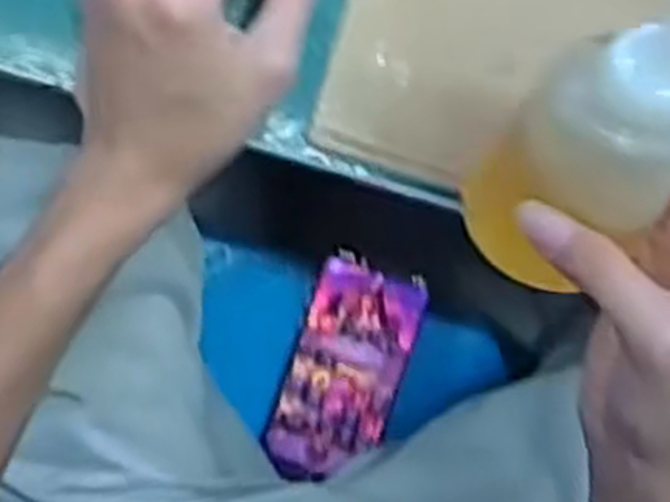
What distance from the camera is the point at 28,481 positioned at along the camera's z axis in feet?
1.89

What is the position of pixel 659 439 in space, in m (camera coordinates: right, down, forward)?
(0.108, 0.062, 0.395)

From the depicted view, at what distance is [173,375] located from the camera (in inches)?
23.88

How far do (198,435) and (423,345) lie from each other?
0.20 m

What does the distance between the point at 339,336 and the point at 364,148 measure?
0.989 ft

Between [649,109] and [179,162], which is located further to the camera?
[179,162]

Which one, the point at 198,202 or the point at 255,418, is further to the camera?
the point at 198,202

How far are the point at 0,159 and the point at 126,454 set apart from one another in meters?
0.17

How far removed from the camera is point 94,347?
568 mm

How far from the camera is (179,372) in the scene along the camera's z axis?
61.4cm

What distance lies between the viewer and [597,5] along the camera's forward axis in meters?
0.51

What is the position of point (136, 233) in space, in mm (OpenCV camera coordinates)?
(-77, -6, 425)

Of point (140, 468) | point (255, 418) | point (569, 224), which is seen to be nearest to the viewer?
point (569, 224)

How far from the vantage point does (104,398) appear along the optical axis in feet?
1.87

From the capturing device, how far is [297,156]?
0.46 metres

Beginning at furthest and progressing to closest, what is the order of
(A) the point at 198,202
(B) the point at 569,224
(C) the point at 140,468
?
(A) the point at 198,202
(C) the point at 140,468
(B) the point at 569,224

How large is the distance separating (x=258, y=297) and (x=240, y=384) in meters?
0.06

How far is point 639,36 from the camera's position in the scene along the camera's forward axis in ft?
1.11

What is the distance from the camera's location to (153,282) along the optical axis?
1.905ft

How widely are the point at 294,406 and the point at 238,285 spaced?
0.09 metres

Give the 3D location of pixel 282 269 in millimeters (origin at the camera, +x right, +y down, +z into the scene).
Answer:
(-36, 12, 747)

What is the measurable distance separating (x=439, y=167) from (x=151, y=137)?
123 mm
